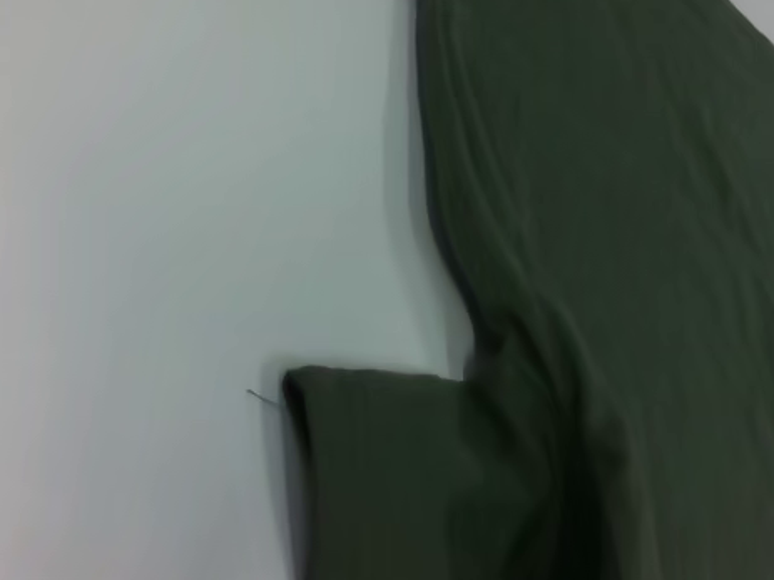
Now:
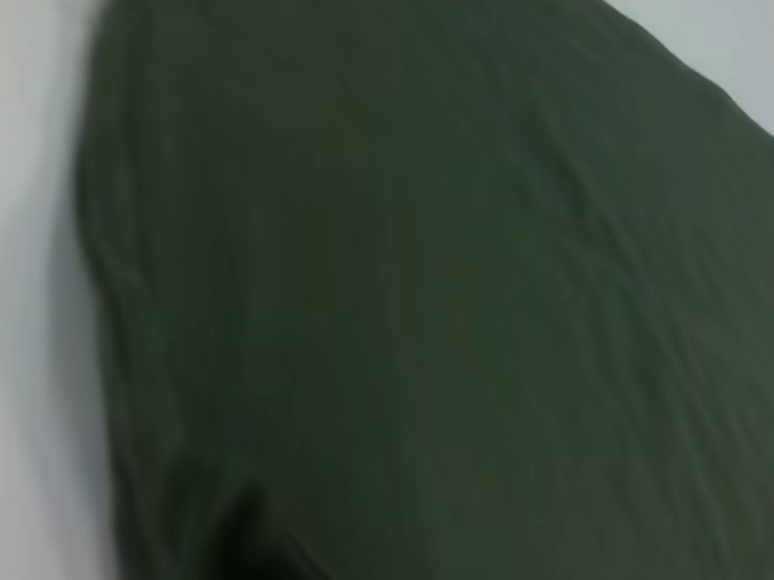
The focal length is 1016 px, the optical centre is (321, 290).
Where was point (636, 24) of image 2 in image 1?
[766, 39]
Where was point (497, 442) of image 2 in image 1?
[669, 369]
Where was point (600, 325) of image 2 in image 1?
[737, 293]
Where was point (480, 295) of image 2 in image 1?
[657, 254]
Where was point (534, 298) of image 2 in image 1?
[692, 263]
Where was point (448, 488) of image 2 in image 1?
[640, 395]
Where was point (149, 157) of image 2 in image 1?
[451, 114]
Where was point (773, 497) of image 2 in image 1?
out of view
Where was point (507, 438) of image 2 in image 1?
[675, 368]
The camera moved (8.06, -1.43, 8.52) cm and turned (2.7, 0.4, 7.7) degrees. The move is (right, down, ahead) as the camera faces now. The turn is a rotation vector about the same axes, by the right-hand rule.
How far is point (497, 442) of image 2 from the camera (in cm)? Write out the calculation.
Match in image 1: (669, 369)
Lens distortion: small
With the camera's turn undone = (669, 369) rotated by (-2.7, -0.4, -7.7) degrees = (673, 370)
Parallax in x = 673 − 497 = 176 px
Pixels from centre = 673 − 321 = 352 px
Depth = (focal length × move right − pixels from centre × move ahead) ÷ parallax = (1016 × 8.06 − 352 × 8.52) ÷ 176 = (8188.96 − 2999.04) ÷ 176 = 5189.92 ÷ 176 = 29.5 cm
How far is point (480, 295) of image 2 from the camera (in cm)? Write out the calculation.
Match in image 1: (657, 254)
Lens distortion: small
With the camera's turn undone = (657, 254) rotated by (-2.7, -0.4, -7.7) degrees = (644, 258)
Parallax in x = 644 − 480 = 164 px
Pixels from centre = 644 − 321 = 323 px
Depth = (focal length × move right − pixels from centre × move ahead) ÷ parallax = (1016 × 8.06 − 323 × 8.52) ÷ 164 = (8188.96 − 2751.96) ÷ 164 = 5437 ÷ 164 = 33.2 cm
